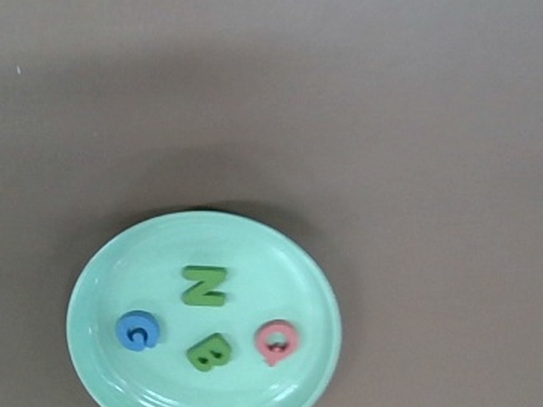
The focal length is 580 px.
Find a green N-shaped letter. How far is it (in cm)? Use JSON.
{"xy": [209, 277], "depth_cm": 42.2}
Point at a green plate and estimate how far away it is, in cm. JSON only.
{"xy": [236, 358], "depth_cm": 45.2}
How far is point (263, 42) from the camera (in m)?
0.378
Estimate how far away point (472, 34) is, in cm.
38.1
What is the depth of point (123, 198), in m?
0.410
